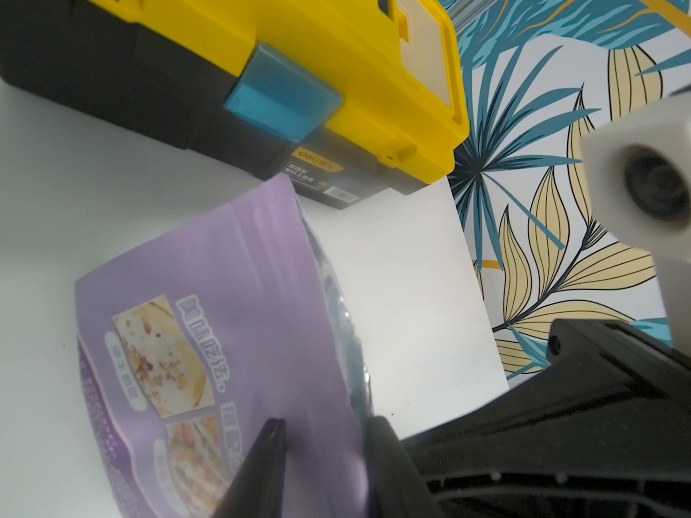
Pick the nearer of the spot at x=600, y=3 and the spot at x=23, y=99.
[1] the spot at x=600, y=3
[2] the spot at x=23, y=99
[2] the spot at x=23, y=99
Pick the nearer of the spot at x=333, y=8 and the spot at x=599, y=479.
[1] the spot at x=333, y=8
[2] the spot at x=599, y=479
[2] the spot at x=599, y=479
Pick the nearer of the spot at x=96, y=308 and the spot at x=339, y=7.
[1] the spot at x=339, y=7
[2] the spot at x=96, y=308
[2] the spot at x=96, y=308
